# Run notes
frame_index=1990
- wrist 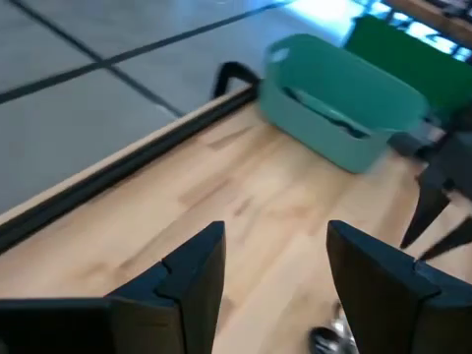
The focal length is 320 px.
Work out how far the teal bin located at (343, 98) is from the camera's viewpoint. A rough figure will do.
65 cm.

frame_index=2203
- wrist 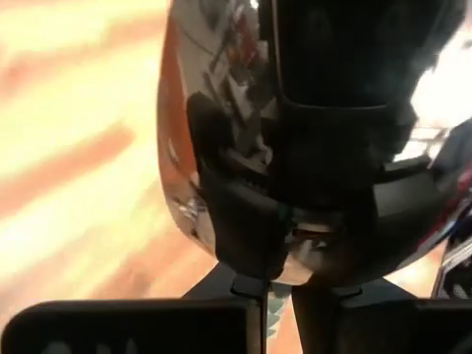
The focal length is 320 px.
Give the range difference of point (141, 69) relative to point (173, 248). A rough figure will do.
5 cm.

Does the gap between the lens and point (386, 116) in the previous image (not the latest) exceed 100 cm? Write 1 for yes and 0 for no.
0

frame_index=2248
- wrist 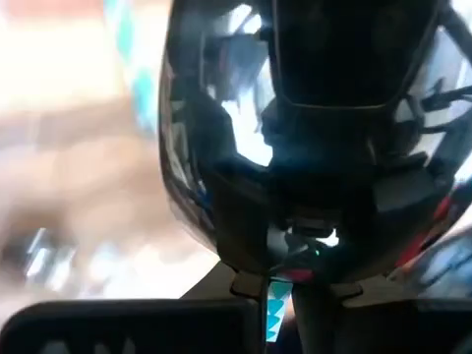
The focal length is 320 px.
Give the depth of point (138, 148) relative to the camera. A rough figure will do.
23 cm.

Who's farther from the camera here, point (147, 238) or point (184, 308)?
Point (147, 238).

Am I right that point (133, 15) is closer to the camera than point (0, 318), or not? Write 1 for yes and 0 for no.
1

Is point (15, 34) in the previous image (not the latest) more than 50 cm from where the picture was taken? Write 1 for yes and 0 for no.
0

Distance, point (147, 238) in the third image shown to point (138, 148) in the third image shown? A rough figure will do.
8 cm.

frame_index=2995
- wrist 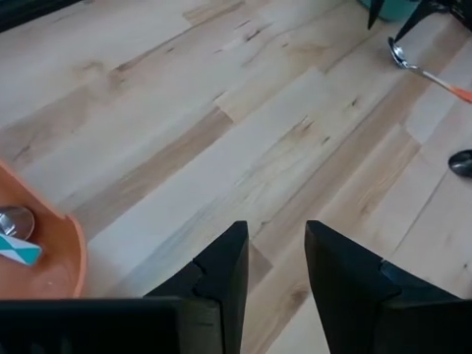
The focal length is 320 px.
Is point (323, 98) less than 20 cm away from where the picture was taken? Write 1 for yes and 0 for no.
0

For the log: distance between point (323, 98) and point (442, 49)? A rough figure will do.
26 cm.

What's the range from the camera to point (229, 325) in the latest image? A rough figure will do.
7 cm.

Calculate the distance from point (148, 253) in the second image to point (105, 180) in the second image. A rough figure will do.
9 cm.

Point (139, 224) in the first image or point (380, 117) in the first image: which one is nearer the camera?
Point (139, 224) in the first image.

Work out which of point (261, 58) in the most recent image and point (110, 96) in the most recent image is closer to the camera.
Point (110, 96) in the most recent image.

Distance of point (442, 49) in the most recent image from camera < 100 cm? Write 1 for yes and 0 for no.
1

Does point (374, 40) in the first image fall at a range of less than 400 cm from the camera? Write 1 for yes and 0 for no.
1

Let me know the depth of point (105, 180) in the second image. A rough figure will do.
33 cm.

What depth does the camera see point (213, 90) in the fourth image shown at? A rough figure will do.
37 cm.

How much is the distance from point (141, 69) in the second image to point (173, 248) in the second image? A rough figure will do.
22 cm.

